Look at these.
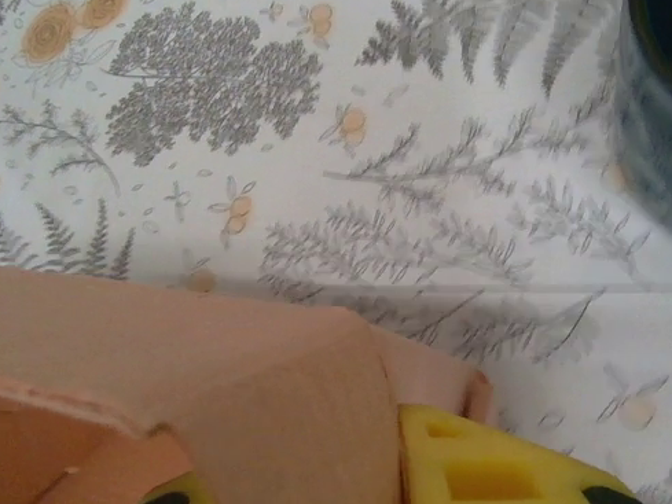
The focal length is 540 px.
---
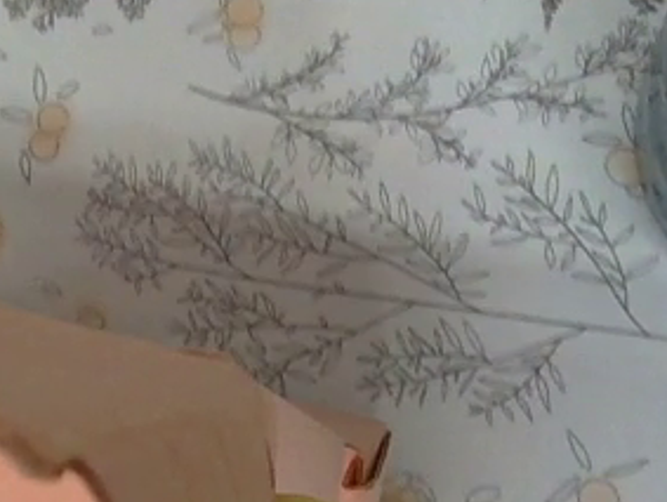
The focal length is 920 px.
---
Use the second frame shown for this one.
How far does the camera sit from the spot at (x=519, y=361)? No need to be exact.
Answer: Maybe 23 cm.
